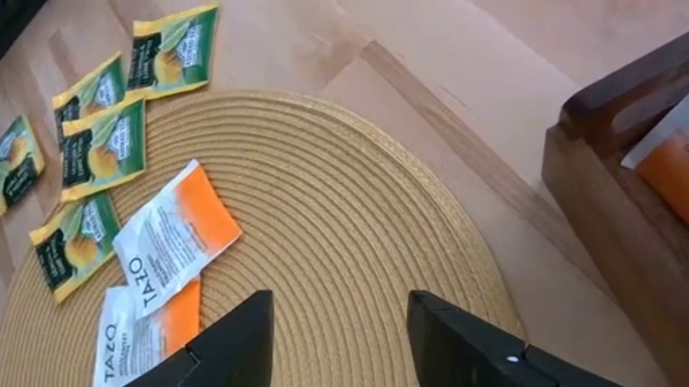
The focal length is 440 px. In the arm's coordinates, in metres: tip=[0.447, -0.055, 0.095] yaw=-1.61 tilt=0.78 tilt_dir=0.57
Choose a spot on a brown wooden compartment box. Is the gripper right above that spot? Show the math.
Brown wooden compartment box: at (673, 281)
Where the gripper would land: (441, 330)
Error right in the image ≈ 0.075 m
Error up in the image ≈ 0.010 m
Image right, in the arm's axes = (cos(yaw), sin(yaw)) = (cos(-1.61), sin(-1.61)) = (-0.039, -0.999)
Image up, in the arm's axes = (-sin(yaw), cos(yaw)) = (0.999, -0.039)
Move = error right × image right + error up × image up = 0.075 × (-0.039, -0.999) + 0.010 × (0.999, -0.039) = (0.007, -0.075) m
Target = tip + move = (0.447, -0.055) + (0.007, -0.075) = (0.454, -0.130) m
Distance to move = √(0.007² + (-0.075)²) = 0.075 m
Lined up (within 0.02 m)? 0.075 ≥ 0.02, so no
